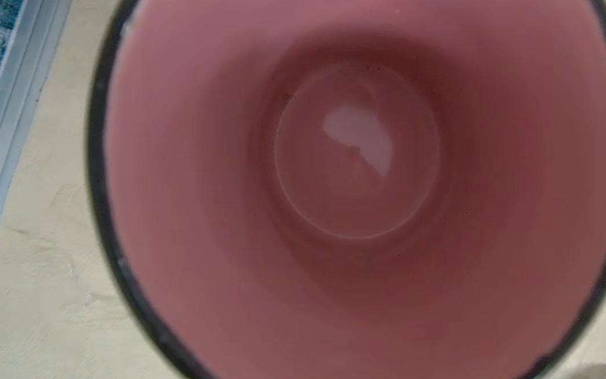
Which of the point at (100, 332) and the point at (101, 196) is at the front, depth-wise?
the point at (101, 196)
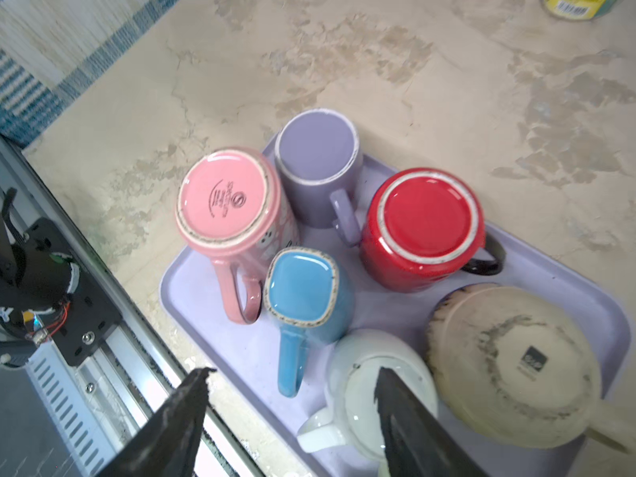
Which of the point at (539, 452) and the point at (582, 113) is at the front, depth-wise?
the point at (539, 452)
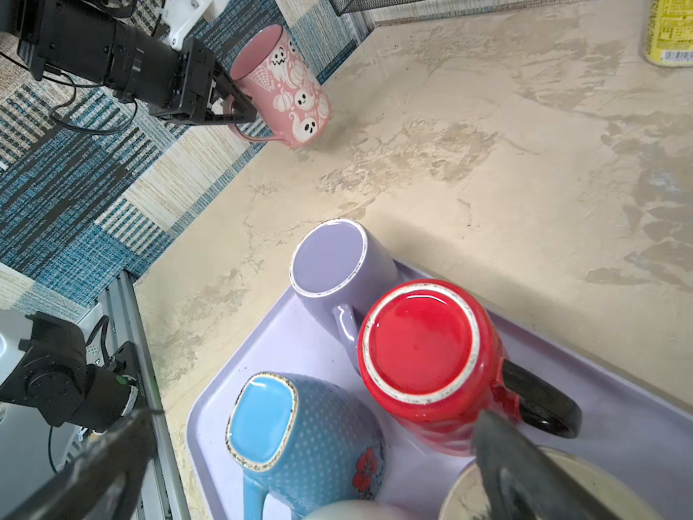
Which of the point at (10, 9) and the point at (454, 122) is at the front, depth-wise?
the point at (10, 9)
